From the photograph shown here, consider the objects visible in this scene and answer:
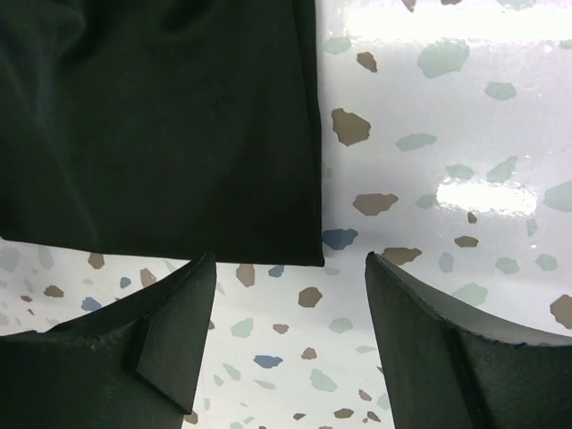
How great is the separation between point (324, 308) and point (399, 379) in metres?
0.099

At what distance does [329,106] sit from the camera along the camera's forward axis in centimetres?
15.9

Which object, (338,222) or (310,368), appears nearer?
(338,222)

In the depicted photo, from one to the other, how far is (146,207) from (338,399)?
6.64 inches

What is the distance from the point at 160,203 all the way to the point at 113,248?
53 mm

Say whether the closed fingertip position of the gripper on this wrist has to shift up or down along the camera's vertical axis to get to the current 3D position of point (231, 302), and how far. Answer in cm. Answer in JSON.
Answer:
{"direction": "down", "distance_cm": 3.3}

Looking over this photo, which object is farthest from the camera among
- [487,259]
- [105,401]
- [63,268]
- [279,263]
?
[63,268]

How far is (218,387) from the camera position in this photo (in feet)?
0.819

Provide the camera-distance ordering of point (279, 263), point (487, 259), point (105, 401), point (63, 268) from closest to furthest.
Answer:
1. point (105, 401)
2. point (487, 259)
3. point (279, 263)
4. point (63, 268)

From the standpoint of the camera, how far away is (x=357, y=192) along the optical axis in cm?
17.1

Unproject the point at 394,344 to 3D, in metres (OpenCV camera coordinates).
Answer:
(0.031, 0.038, 0.108)

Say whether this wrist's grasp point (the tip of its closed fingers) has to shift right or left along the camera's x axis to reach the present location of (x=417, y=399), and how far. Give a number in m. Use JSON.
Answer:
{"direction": "right", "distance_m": 0.033}

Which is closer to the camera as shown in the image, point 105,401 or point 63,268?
point 105,401

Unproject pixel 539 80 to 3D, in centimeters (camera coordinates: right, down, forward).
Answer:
(9.7, -5.5, 13.6)

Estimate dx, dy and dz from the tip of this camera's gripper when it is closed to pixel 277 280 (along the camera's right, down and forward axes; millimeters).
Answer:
(-8, 17, 53)

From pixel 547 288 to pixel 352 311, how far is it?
9.5 centimetres

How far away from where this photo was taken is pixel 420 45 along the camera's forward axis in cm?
14.2

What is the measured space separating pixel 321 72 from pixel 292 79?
0.57 inches

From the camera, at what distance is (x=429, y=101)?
0.488ft

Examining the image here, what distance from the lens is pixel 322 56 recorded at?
152 millimetres

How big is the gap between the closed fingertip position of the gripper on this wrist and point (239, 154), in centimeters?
5.9

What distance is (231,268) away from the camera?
0.207 metres

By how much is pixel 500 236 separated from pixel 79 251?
0.250m

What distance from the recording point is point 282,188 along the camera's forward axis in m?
0.173

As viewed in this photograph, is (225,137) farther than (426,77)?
Yes

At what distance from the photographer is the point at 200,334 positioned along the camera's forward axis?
125 millimetres

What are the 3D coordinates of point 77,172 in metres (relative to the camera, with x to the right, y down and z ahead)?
(-0.122, -0.027, 0.198)
